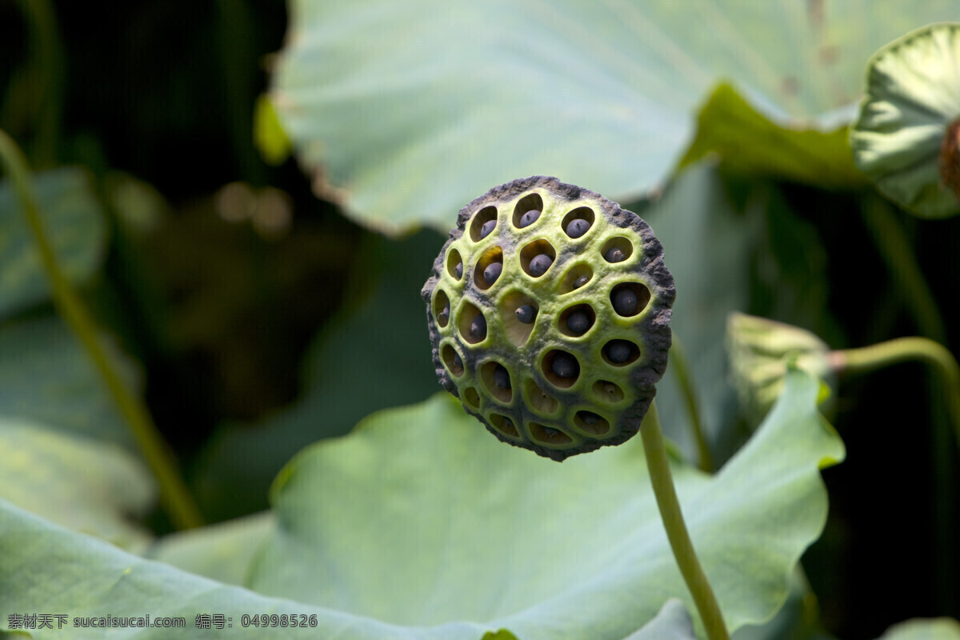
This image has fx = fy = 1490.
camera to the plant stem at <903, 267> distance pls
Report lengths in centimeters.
I'd estimate 81.1 cm.

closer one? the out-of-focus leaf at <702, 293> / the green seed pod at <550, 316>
Should be the green seed pod.

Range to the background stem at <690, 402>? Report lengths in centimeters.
That's 72.9 cm.

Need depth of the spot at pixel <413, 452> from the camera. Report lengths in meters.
0.694 m.

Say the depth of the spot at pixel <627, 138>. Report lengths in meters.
Approximately 0.743 m.

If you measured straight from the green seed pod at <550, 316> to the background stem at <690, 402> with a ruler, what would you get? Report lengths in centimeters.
About 30.1 cm apart.

